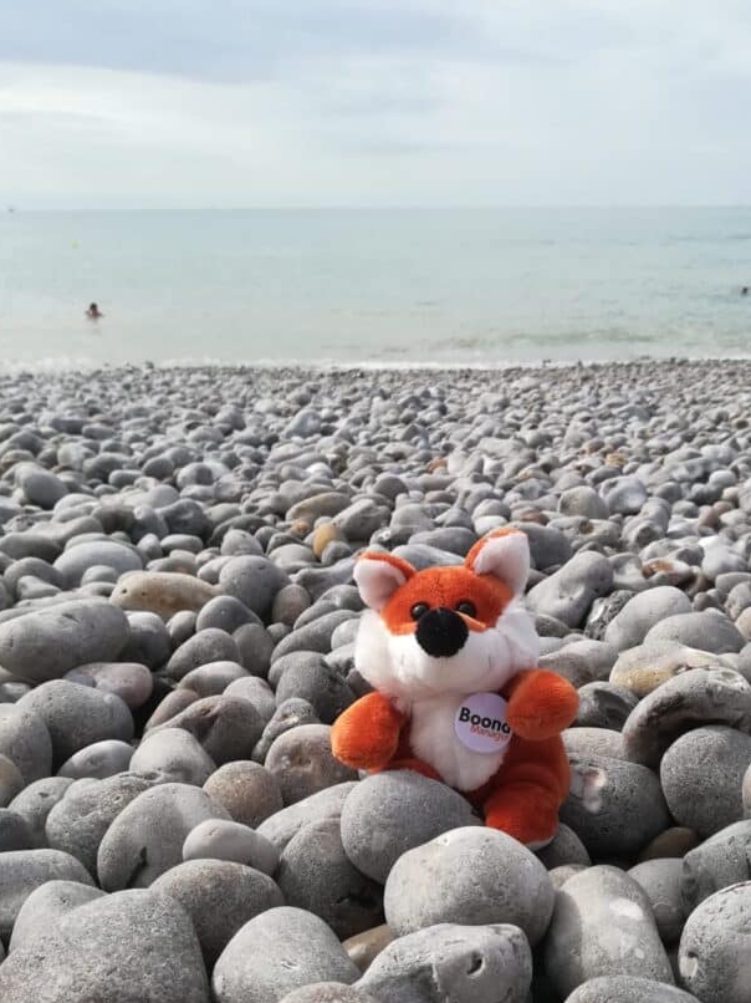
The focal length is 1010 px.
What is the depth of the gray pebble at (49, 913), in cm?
39.4
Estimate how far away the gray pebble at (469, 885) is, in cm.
37.1
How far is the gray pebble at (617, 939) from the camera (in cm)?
36.9
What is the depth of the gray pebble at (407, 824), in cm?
42.2
